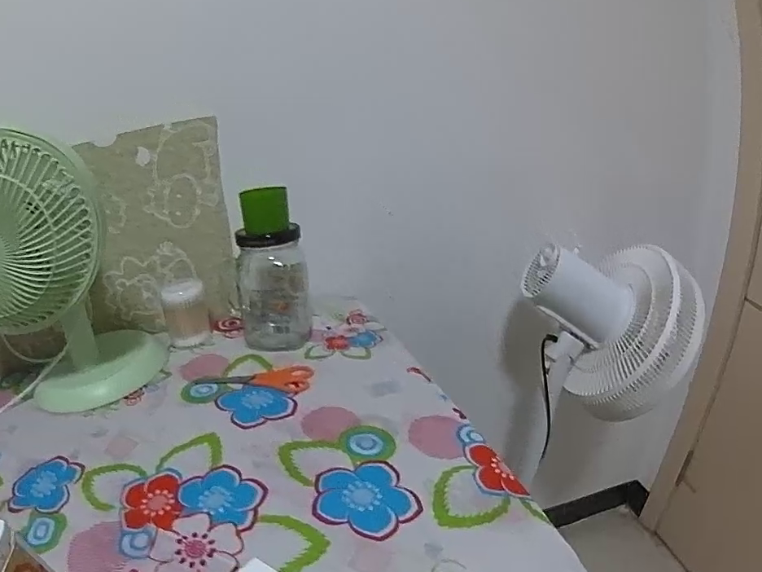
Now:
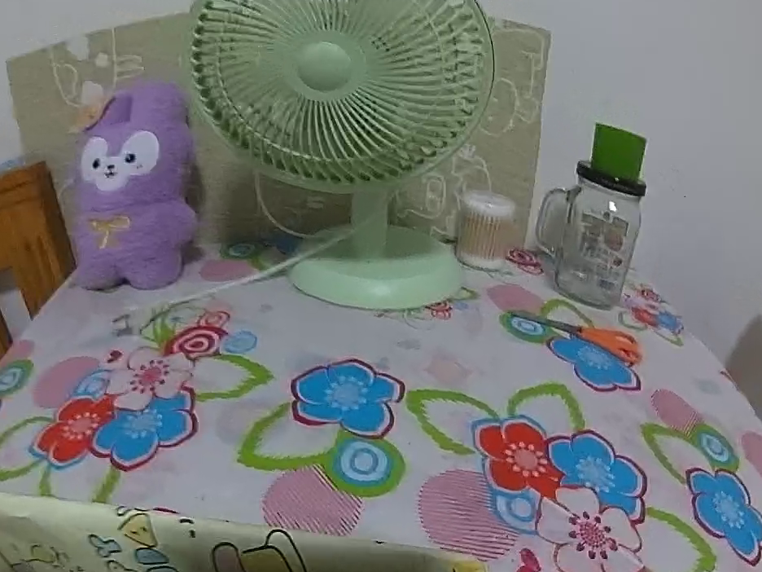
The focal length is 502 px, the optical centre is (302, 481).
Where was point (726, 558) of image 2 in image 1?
[343, 541]
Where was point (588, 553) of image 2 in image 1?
[188, 564]
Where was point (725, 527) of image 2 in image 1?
[351, 513]
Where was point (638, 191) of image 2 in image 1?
[293, 236]
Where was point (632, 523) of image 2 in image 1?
[239, 532]
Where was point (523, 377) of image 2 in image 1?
[180, 436]
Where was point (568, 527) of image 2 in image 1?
[175, 547]
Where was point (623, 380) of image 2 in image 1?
[278, 411]
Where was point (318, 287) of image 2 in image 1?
[50, 402]
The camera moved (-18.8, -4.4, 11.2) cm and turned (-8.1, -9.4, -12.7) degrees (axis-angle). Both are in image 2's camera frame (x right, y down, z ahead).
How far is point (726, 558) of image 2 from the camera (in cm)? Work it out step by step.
Match in image 1: (343, 541)
Lens distortion: too large to triangulate
Depth: about 23.1 cm
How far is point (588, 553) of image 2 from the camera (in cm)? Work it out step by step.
Match in image 1: (188, 564)
Lens distortion: too large to triangulate
Depth: about 24.5 cm
